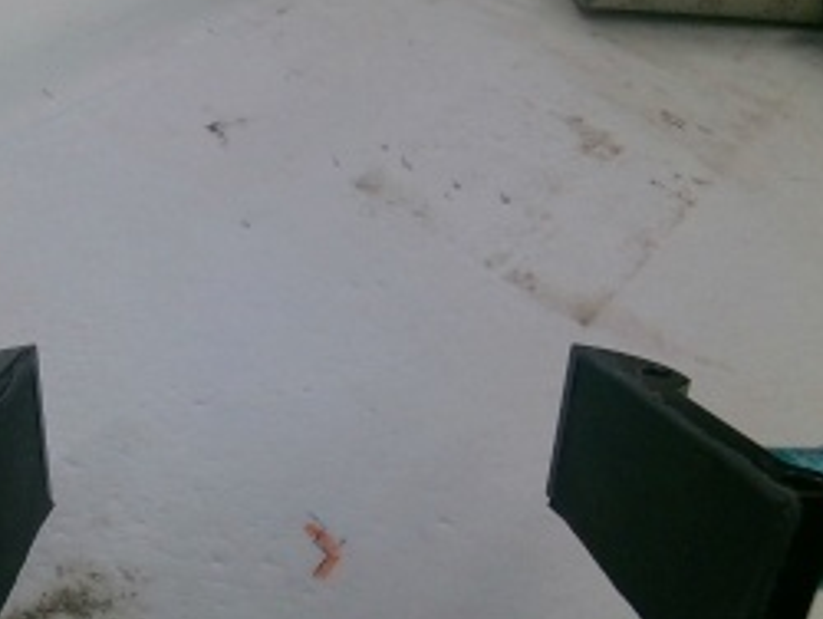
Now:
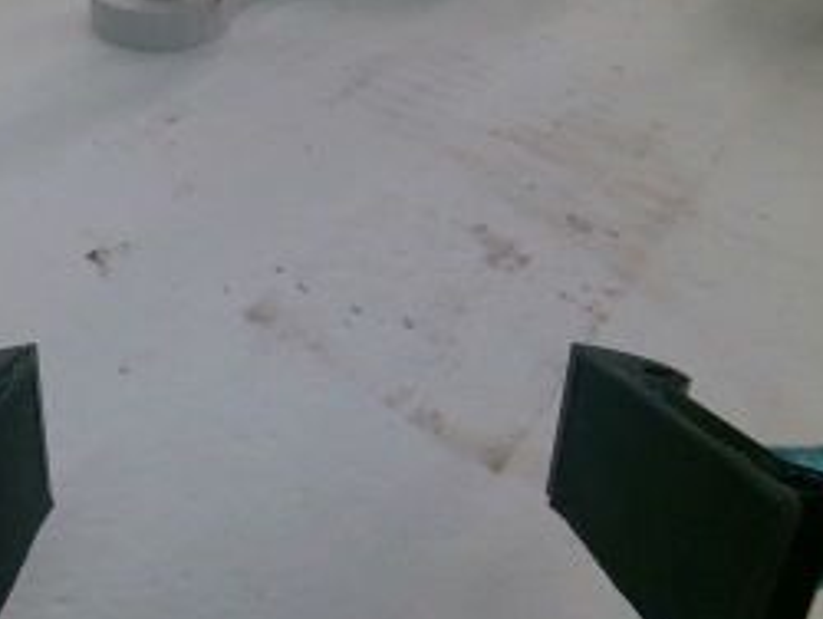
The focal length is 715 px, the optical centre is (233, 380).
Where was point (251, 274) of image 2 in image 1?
[359, 150]
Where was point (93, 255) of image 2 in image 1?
[213, 127]
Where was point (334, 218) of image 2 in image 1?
[435, 105]
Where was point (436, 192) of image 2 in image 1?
[534, 86]
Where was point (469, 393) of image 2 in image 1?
[561, 260]
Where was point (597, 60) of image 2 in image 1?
out of view
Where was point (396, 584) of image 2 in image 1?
[492, 407]
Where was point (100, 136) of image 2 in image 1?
[212, 24]
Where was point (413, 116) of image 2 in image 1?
[513, 16]
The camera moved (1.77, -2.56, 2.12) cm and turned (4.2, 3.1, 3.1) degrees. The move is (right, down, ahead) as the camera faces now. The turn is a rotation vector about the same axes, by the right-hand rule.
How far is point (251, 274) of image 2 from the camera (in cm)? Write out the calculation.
In image 1: (359, 150)
Lens distortion: small
Corrected for the turn = (359, 150) rotated by (-4.2, -3.1, -3.1) degrees = (306, 203)
Disparity in y = 203 - 274 = -71 px
Pixels from centre = 203 - 380 = -177 px
Depth = (focal length * move down - pixels from centre * move ahead) / disparity = (715 * (-2.56) - (-177) * 2.12) / (-71) = (-1830.4 - (-375.24)) / (-71) = -1455.16 / (-71) = 20.5 cm
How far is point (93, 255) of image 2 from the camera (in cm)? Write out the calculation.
In image 1: (213, 127)
Lens distortion: small
Corrected for the turn = (213, 127) rotated by (-4.2, -3.1, -3.1) degrees = (163, 186)
Disparity in x = 163 - 93 = 70 px
Pixels from centre = 163 - 233 = -70 px
Depth = (focal length * move right - pixels from centre * move ahead) / disparity = (715 * 1.77 - (-70) * 2.12) / 70 = (1265.55 - (-148.4)) / 70 = 1413.95 / 70 = 20.2 cm
